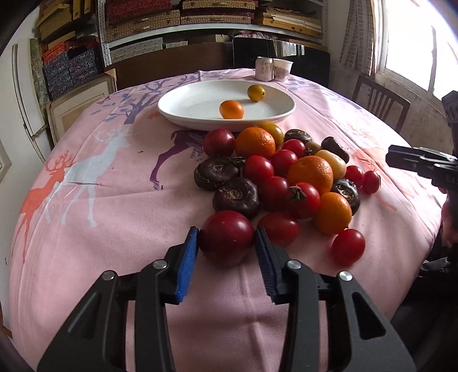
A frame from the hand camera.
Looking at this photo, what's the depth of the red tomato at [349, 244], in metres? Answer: About 0.104 metres
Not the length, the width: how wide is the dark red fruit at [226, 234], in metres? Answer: About 0.035 metres
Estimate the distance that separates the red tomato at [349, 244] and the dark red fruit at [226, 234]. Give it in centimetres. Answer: About 9.3 centimetres
